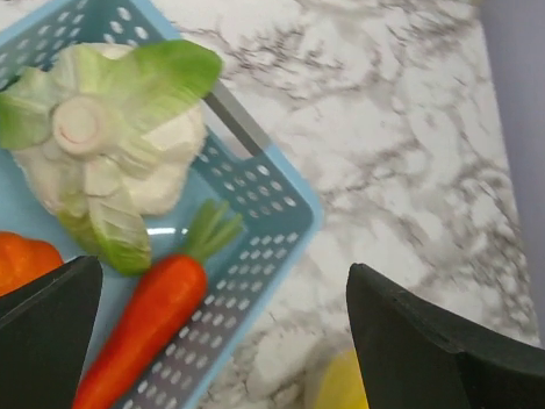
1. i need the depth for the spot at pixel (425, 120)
53.5 centimetres
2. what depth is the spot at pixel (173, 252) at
33.8 centimetres
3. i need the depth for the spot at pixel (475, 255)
54.8 centimetres
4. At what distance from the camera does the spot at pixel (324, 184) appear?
43.7 centimetres
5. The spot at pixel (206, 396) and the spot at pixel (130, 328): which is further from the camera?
the spot at pixel (206, 396)
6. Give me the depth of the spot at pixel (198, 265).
31.0 centimetres
